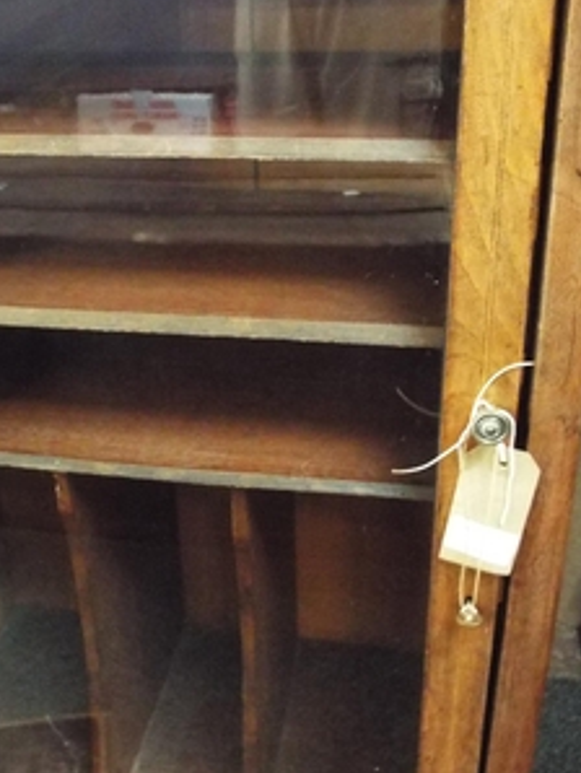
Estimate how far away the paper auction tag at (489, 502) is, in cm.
63.5
